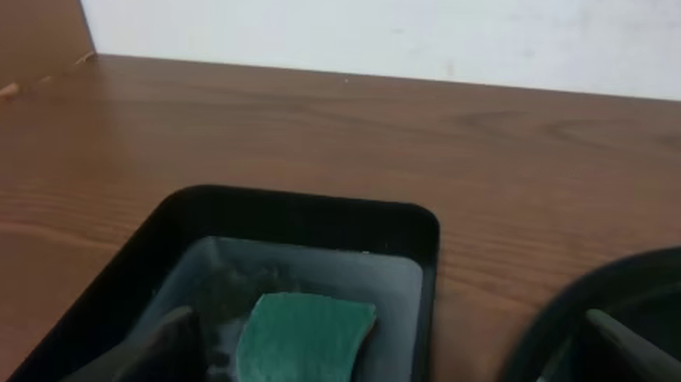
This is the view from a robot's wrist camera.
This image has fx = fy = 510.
(1) The point at (476, 256) or the point at (319, 300): which one is nearer the camera?
Solution: point at (319, 300)
(2) The point at (370, 107) is less than 40 centimeters from camera, true? Yes or no?
Solution: No
(3) Where along the depth axis is the point at (426, 64), counting from the camera? [centimeters] Leave out the unit.
Solution: 58.8
